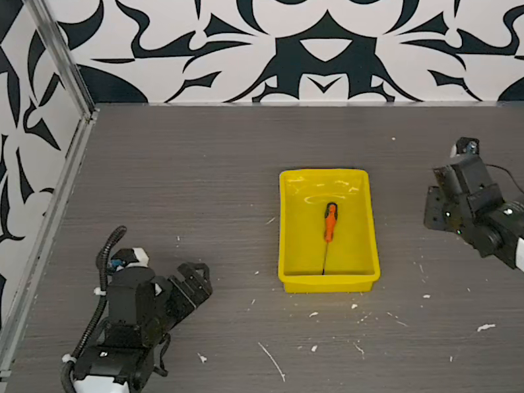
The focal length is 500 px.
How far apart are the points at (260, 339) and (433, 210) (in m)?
0.379
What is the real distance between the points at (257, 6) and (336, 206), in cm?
45.5
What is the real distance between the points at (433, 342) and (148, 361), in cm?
48.2
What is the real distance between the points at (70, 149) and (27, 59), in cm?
26.2
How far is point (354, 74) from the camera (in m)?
1.222
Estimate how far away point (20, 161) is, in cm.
100.9
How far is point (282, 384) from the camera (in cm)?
83.0
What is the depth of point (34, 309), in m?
0.923
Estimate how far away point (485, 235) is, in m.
0.598
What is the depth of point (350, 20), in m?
1.108
